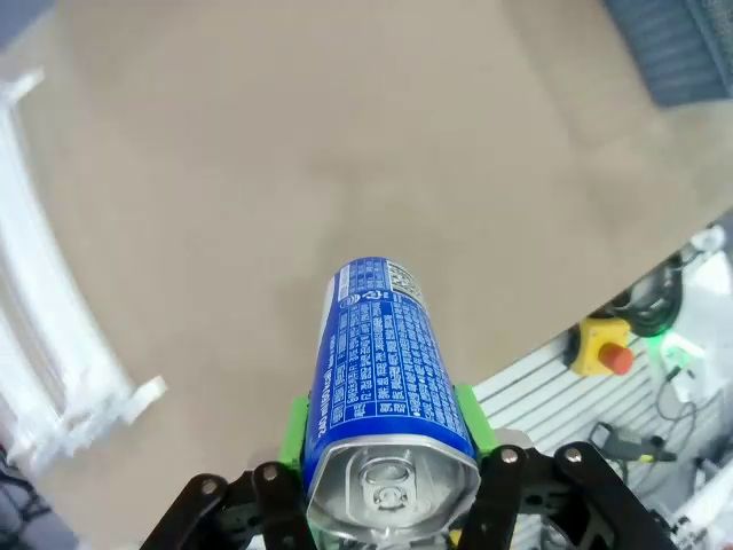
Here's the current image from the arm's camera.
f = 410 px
Range to the spot at pixel (392, 351)? I need it in centimeters. Digits only. 13.6
How far from the camera would you say the blue can seen at (384, 367) is? I need it in centimeters. Digits only. 12.8
Distance of the blue can seen at (384, 367) relative to the spot at pixel (76, 392)? I need it in centimeters. Digits only. 40.0
Which one's nearer, the spot at pixel (85, 524) or the spot at pixel (424, 434)? spot at pixel (424, 434)
Distance of the spot at pixel (399, 219) relative to the spot at pixel (615, 362)? I need it in centimeters. Digits only. 34.8
Can you see whether the spot at pixel (299, 463) or the spot at pixel (615, 362) is farther from the camera? spot at pixel (615, 362)
